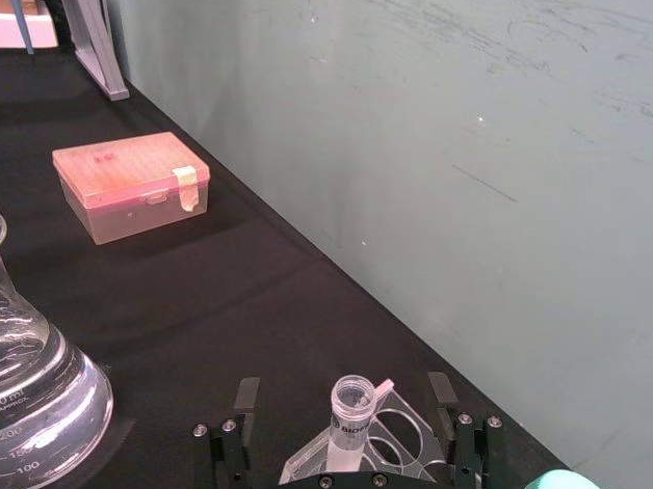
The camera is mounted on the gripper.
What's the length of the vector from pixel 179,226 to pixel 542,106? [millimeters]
490 millimeters
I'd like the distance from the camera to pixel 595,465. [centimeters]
68.2 centimeters
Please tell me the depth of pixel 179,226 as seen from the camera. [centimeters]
40.8 centimeters
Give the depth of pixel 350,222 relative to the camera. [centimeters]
91.3 centimeters
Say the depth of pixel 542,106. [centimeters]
54.8 centimeters
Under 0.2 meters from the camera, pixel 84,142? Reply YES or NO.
NO
